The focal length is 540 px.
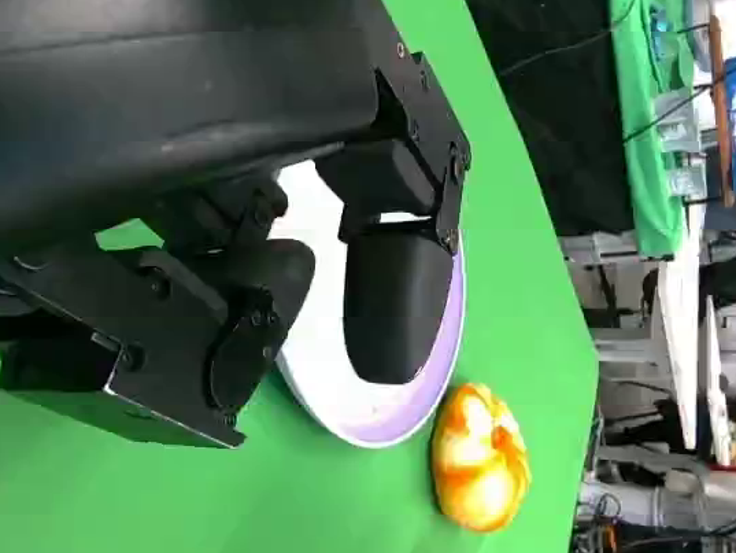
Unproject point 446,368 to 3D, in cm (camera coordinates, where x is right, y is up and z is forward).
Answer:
(5.5, -6.4, 37.7)

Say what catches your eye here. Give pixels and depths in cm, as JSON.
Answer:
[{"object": "plate", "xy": [409, 397], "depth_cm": 35.4}, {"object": "bread", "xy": [480, 457], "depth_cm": 37.9}]

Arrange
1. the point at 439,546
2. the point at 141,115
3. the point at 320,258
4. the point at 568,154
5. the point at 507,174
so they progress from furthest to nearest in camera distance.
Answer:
the point at 568,154, the point at 507,174, the point at 439,546, the point at 320,258, the point at 141,115

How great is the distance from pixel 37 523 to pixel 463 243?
350 millimetres

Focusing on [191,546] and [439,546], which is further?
[439,546]

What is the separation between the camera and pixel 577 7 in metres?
0.773

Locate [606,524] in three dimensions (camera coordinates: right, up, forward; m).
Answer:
(1.229, -1.286, 2.721)

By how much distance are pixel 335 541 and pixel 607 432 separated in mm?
3536

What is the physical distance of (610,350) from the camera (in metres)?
1.393

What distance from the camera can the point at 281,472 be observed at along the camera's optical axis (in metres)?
0.270

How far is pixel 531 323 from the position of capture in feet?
1.880

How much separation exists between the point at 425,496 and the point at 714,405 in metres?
2.854

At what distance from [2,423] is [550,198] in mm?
1015

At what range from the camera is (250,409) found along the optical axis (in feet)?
0.845

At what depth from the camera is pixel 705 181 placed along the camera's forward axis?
977 millimetres

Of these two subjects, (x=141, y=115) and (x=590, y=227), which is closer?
(x=141, y=115)

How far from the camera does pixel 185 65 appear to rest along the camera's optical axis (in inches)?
2.41

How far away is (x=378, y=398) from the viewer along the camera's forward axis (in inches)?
13.26
